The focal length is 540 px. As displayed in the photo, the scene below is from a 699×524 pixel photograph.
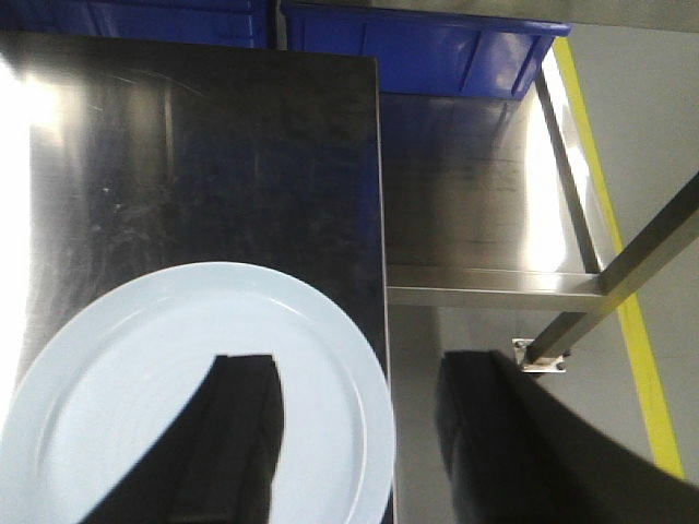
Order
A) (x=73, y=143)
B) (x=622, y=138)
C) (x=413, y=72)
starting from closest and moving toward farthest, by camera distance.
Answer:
1. (x=73, y=143)
2. (x=413, y=72)
3. (x=622, y=138)

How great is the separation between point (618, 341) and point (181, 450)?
135.8 centimetres

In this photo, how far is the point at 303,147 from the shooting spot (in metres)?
0.392

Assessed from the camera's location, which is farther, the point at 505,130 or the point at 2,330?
the point at 505,130

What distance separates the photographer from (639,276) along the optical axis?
0.757 meters

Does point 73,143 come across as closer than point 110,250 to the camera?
No

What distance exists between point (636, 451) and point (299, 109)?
1.088m

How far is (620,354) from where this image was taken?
1.246 m

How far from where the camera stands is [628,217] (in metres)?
1.433

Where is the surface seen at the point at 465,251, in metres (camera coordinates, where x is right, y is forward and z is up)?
(0.184, 0.865, -0.009)

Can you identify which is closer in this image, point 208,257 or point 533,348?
point 208,257

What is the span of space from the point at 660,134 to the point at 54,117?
1665mm

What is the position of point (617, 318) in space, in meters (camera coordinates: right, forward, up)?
(0.635, 1.303, -0.172)

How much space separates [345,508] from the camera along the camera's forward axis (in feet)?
0.853

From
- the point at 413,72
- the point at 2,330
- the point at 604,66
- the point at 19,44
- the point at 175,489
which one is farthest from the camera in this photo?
the point at 604,66

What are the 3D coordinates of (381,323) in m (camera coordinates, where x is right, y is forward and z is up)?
(0.019, 0.321, -0.046)

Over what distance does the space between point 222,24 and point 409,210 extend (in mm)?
435

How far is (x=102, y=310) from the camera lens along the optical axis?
29.1 centimetres

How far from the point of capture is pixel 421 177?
95.6 centimetres

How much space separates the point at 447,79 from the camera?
1045mm

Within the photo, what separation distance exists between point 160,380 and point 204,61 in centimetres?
26.1

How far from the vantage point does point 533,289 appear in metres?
0.820

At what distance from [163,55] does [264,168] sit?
0.142m
